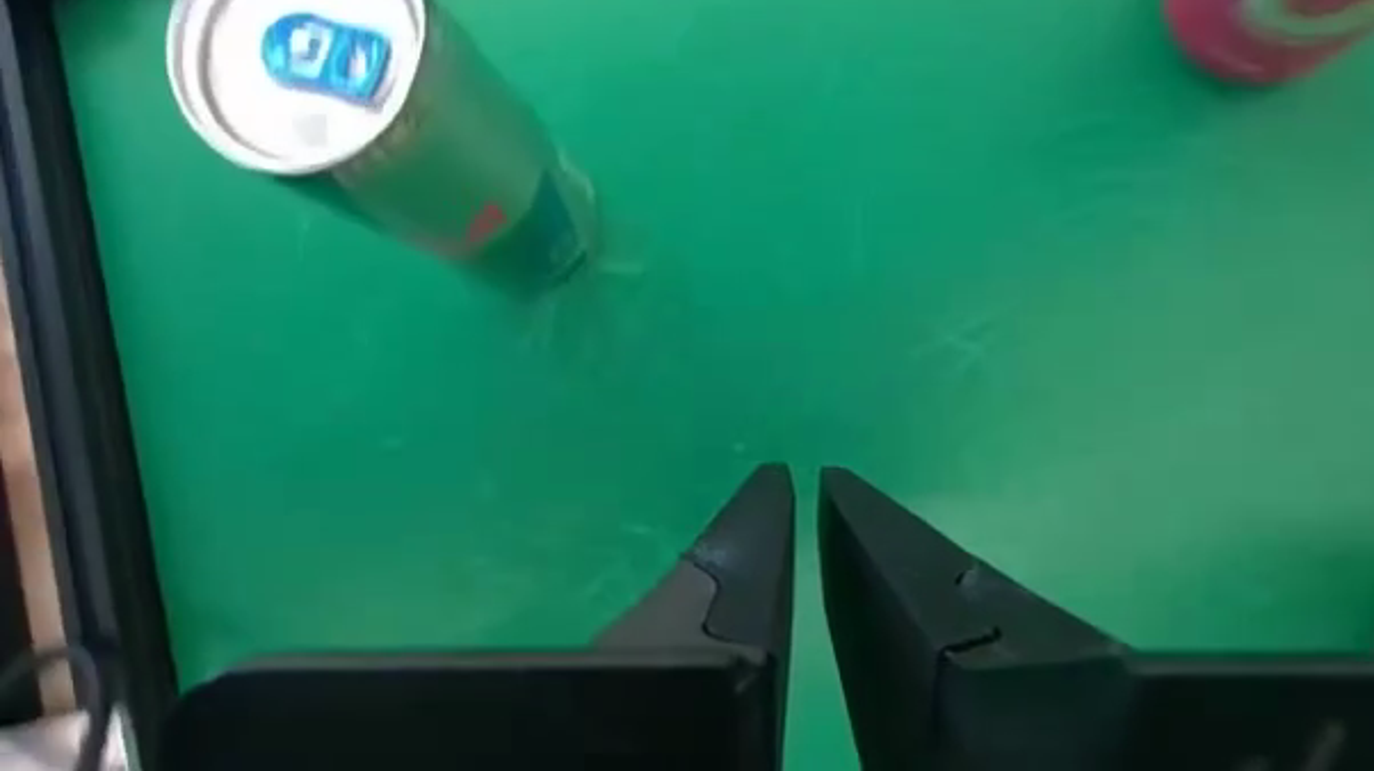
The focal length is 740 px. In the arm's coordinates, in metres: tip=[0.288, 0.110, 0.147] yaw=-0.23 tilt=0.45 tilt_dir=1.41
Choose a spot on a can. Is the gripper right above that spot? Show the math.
Can: pixel (336, 85)
Spot straight below the gripper: (782, 465)
Gap right in the image ≈ -0.085 m
Gap up in the image ≈ 0.075 m
Image right, in the arm's axes = (cos(yaw), sin(yaw)) = (cos(-0.23), sin(-0.23)) = (0.974, -0.228)
Image up, in the arm's axes = (-sin(yaw), cos(yaw)) = (0.228, 0.974)
Move = gap right × image right + gap up × image up = -0.085 × (0.974, -0.228) + 0.075 × (0.228, 0.974) = (-0.066, 0.092) m
Goal = tip + move = (0.288, 0.110) + (-0.066, 0.092) = (0.222, 0.202) m
Length of the move = √((-0.066)² + 0.092²) = 0.113 m
Lined up (within 0.02 m)? 0.113 ≥ 0.02, so no
